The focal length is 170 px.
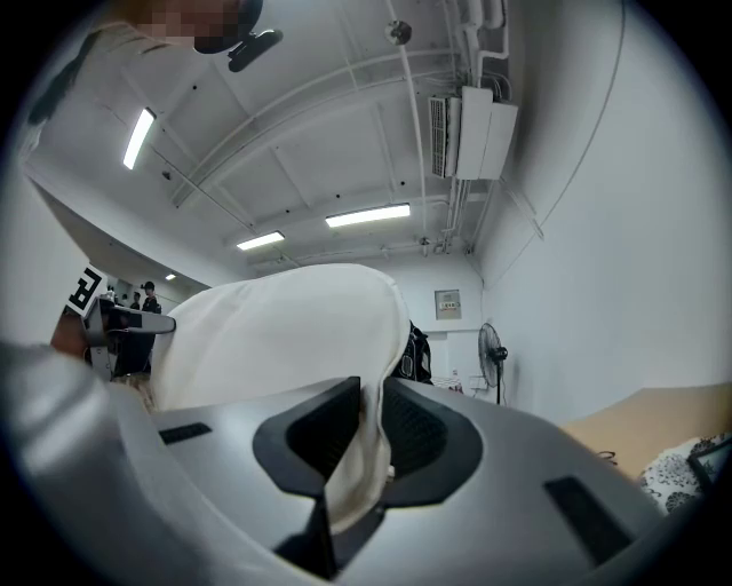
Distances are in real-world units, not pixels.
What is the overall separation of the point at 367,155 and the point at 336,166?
1.554 feet

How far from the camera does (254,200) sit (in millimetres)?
2634

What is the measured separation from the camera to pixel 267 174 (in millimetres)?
2177

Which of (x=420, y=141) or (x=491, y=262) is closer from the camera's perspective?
(x=420, y=141)

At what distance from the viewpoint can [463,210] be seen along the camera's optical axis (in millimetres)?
2274

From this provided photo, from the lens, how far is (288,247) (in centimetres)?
379.2

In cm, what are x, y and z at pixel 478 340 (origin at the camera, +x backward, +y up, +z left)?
(-190.7, -58.0, -136.4)

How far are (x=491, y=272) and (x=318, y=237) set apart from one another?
10.841 feet

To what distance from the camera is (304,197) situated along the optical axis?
8.362ft

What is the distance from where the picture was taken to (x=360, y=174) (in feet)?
7.333

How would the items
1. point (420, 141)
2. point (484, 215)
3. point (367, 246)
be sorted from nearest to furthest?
point (420, 141)
point (484, 215)
point (367, 246)

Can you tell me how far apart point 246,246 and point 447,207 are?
3.726 m

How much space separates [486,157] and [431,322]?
2498 mm

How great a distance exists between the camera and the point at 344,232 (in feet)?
10.892

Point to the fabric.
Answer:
(364, 442)

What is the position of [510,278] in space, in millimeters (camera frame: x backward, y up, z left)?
(-1856, 196, -1819)

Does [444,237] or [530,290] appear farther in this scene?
[444,237]

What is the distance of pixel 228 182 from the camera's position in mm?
2188
